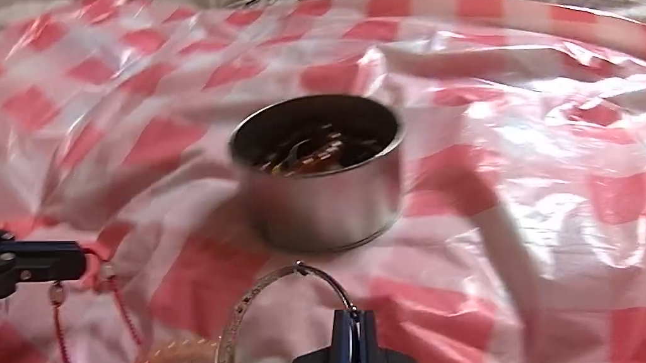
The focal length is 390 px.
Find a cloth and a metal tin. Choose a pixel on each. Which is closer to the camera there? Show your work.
Cloth: at (621, 245), depth ~ 16.1 cm
Metal tin: at (329, 211), depth ~ 19.2 cm
Comparison: 16.1 < 19.2
Closer to the camera: cloth
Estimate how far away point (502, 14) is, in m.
0.384
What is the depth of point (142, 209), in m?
0.240
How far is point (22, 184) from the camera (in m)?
0.267
